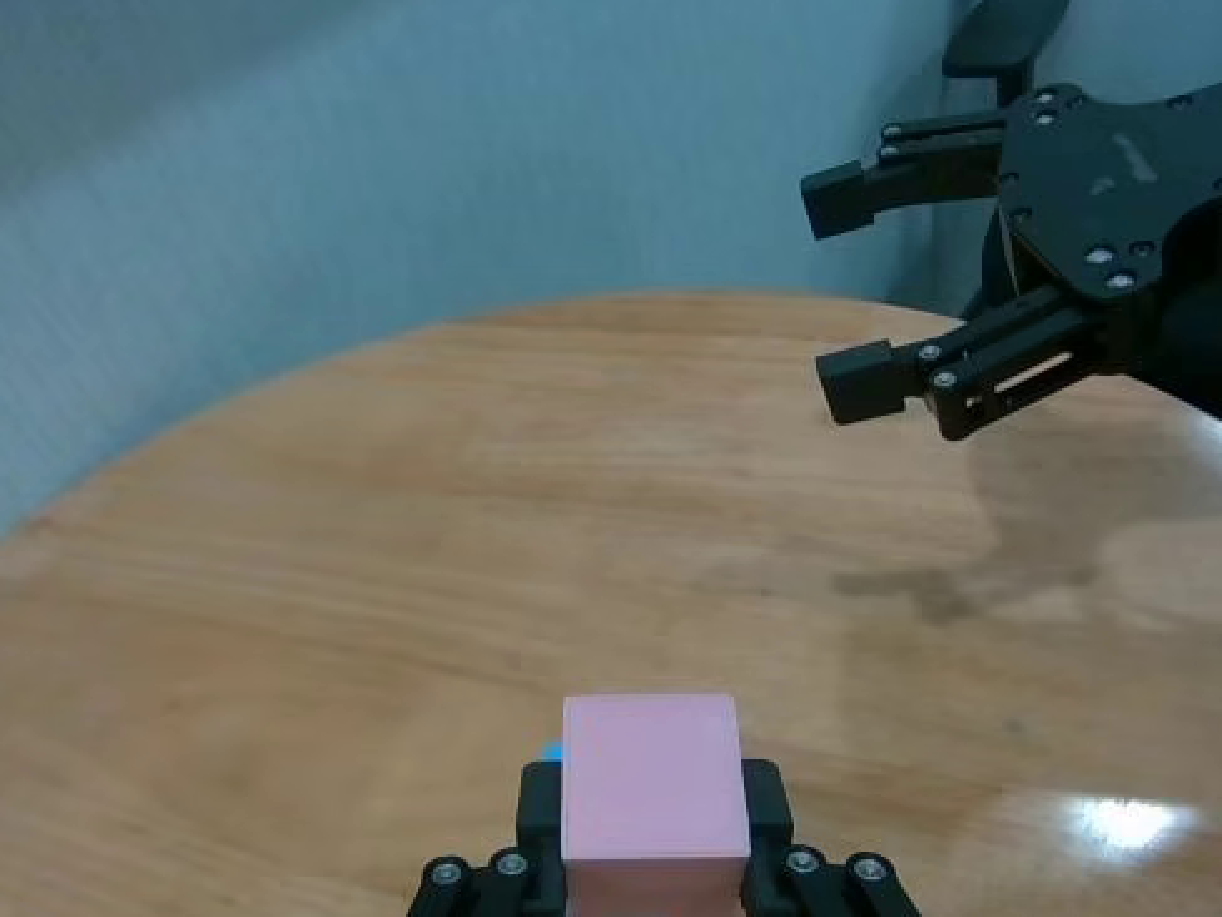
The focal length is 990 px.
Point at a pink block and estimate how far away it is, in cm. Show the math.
Position in the image: (654, 790)
Endpoints: (564, 808), (744, 808)
Span in pixels = 744 - 564 = 180 px
True span ~ 2.9 cm
Depth = focal length * true span / span in pixels = 990 * 2.9 / 180 = 15.9 cm
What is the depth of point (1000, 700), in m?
0.287
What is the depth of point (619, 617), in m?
0.336
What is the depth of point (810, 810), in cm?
27.4
